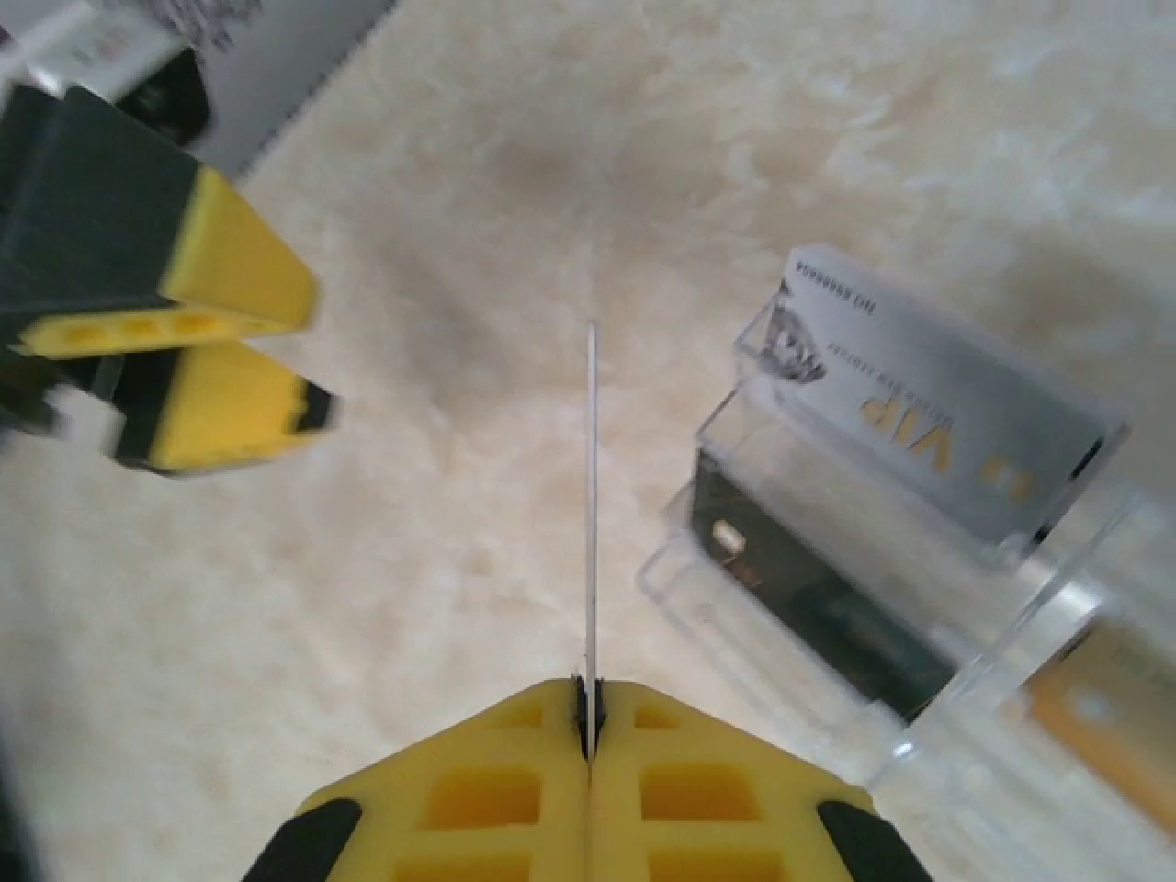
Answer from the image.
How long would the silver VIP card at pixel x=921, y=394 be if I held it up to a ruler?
8.9 centimeters
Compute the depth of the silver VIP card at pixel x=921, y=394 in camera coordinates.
18.0 centimeters
